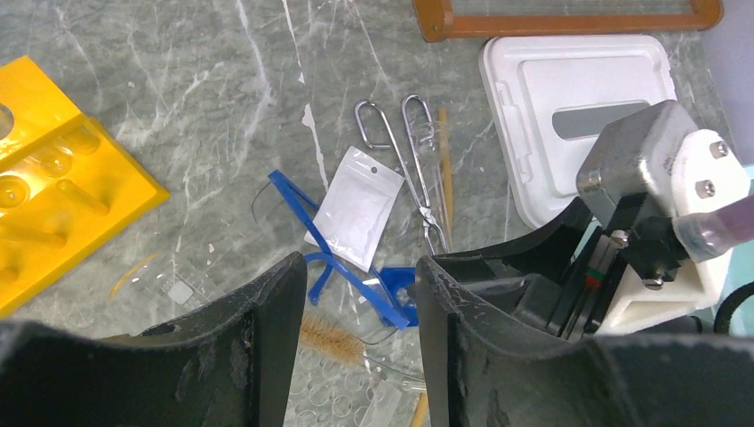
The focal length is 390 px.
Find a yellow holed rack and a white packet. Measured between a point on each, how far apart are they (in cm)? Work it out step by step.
Yellow holed rack: at (76, 187), depth ≈ 25.8 cm
White packet: at (364, 187), depth ≈ 33.9 cm
Gap across the image ≈ 19.4 cm
Depth gap = 33.9 - 25.8 = 8.1 cm
Distance = √(gap across the image² + depth gap²) = √(19.4² + 8.1²) = 21.0 cm
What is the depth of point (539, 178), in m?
0.394
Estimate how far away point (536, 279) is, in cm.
16.1
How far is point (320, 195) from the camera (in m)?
0.329
